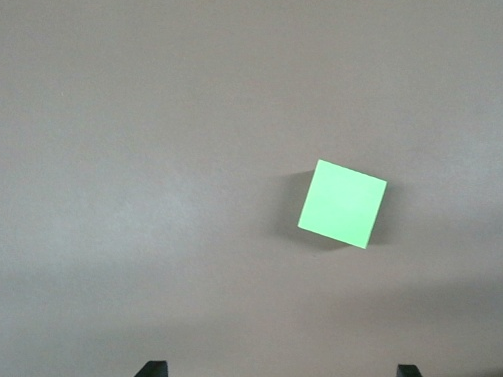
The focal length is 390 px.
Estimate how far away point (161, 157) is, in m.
0.388
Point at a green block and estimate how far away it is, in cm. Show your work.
Position in the image: (342, 202)
Endpoints: (308, 193), (376, 215)
Size in pixels = √((376 - 308)² + (215 - 193)²) = 71 px
Real size ≈ 6.0 cm
Distance from the camera = focal length × real size / size in pixels = 390 × 6.0 / 71 = 33.0 cm
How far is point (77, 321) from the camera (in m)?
0.396
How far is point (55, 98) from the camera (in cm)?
38.6
